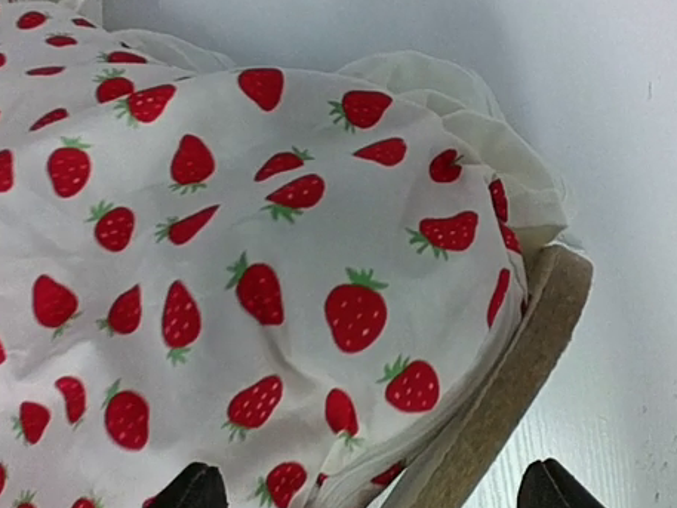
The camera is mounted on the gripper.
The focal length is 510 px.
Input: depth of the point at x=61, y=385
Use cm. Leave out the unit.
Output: 16.5
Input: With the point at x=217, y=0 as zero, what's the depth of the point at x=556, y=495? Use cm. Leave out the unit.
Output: -24.9
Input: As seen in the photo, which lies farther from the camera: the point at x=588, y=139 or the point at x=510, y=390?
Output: point at x=588, y=139
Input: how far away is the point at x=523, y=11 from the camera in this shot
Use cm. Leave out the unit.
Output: 26.6
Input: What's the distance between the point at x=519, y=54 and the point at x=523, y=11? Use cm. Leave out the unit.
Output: 2.9
